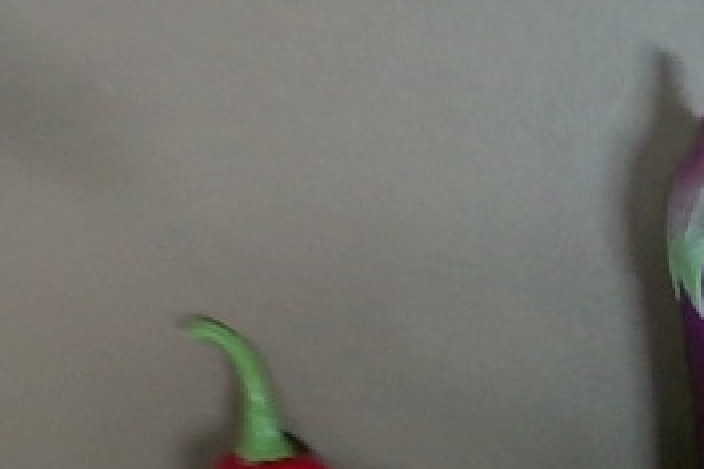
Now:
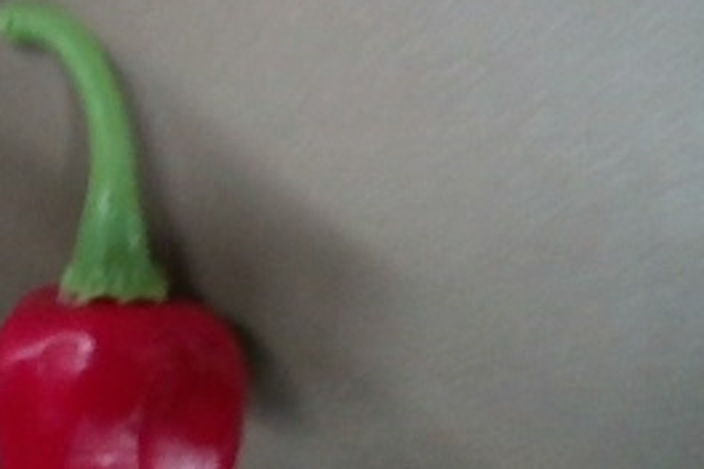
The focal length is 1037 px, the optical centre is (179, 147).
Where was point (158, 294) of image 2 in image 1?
[290, 454]
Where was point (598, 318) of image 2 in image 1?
[510, 430]
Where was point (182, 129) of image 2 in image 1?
[285, 367]
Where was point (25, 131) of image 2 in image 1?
[207, 379]
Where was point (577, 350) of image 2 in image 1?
[502, 447]
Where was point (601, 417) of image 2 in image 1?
out of view
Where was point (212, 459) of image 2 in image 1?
out of view
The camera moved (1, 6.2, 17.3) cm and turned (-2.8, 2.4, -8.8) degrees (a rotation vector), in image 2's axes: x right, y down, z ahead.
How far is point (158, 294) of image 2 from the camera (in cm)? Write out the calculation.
Same point in image 1: (290, 454)
Lens distortion: small
Without the rotation = (290, 454) rotated by (2.8, -2.4, 8.8) degrees = (202, 409)
Shift in y = 409 - 294 = 115 px
Pixels from centre = 409 - 147 = 262 px
Depth = (focal length * move down - pixels from centre * move ahead) / shift = (1037 * 6.2 - 262 * 17.3) / 115 = (6429.4 - 4532.6) / 115 = 1896.8 / 115 = 16.5 cm
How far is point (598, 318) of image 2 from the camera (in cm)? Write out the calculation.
Same point in image 1: (510, 430)
Lens distortion: small
Without the rotation = (510, 430) rotated by (2.8, -2.4, 8.8) degrees = (417, 416)
Shift in x = 417 - 598 = -181 px
Pixels from centre = 417 - 179 = 238 px
Depth = (focal length * move right - pixels from centre * move ahead) / shift = (1037 * 1 - 238 * 17.3) / (-181) = (1037 - 4117.4) / (-181) = -3080.4 / (-181) = 17.0 cm
